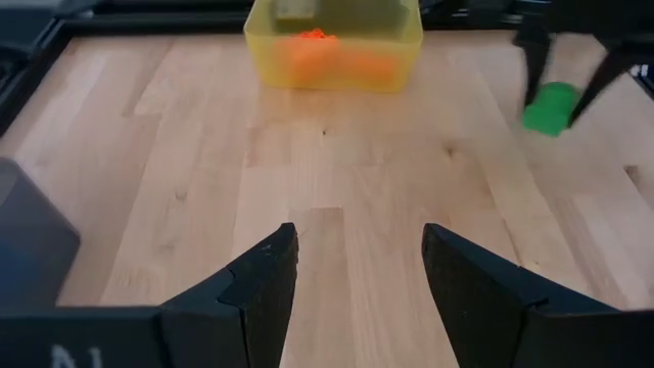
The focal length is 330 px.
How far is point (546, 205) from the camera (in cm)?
29.7
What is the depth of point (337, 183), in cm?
30.9
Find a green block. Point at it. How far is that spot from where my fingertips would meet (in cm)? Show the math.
Where the fingertips would meet: at (360, 245), depth ≈ 11.0 cm
Green block: at (546, 118), depth ≈ 28.2 cm
Forward = object depth - fingertip depth = 28.2 - 11.0 = 17.2 cm
Right of the fingertips ≈ 17.6 cm
Down from the fingertips ≈ -7.9 cm
Straight-line distance = √(forward² + right² + down²) = √(17.2² + 17.6² + (-7.9)²) = 25.8 cm
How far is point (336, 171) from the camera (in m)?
0.316
